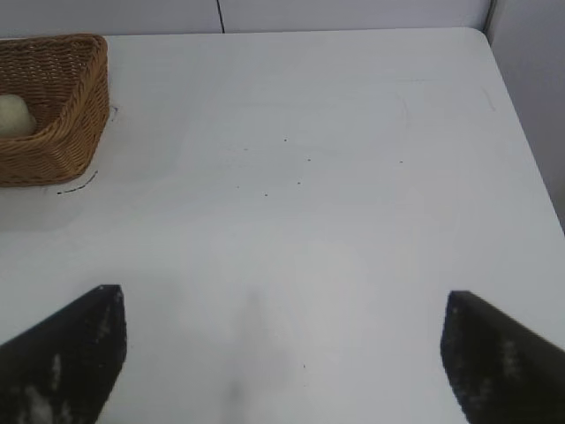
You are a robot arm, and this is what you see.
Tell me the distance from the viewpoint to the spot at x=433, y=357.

34.9 cm.

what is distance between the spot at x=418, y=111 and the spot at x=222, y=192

25.8 cm.

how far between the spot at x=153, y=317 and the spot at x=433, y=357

22.7 cm.

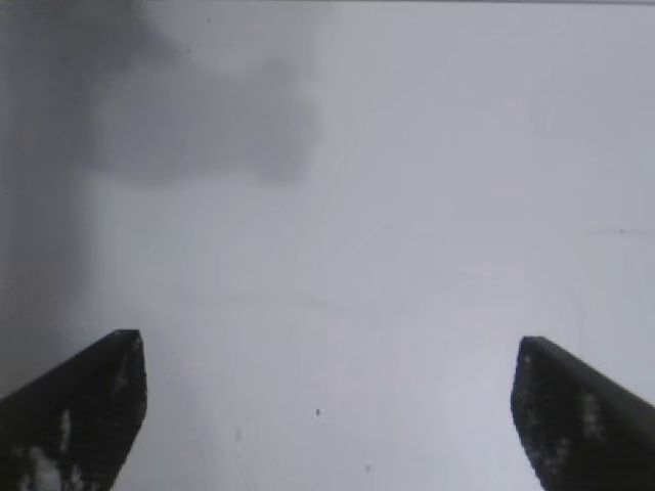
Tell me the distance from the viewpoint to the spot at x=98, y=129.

28.6 cm.

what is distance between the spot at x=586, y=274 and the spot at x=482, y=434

10.3 cm.

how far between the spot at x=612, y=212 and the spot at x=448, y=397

13.2 cm.

